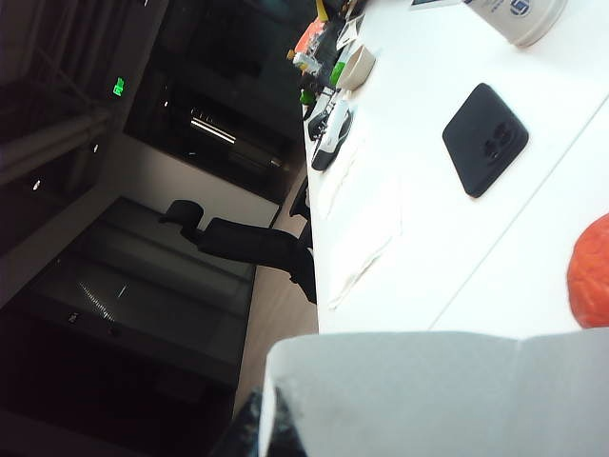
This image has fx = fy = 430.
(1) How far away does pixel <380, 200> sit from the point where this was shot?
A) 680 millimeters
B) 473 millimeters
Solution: A
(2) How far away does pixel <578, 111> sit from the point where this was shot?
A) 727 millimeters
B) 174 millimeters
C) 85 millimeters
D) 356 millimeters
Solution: D
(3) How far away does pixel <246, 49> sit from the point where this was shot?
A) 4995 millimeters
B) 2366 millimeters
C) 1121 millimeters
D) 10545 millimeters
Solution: A
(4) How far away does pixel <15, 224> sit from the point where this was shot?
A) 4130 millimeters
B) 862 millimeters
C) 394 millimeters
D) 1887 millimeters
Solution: A
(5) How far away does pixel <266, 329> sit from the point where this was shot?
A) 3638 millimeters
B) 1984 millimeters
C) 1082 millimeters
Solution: A
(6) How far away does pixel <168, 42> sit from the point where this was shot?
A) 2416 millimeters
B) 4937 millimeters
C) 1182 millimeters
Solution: B
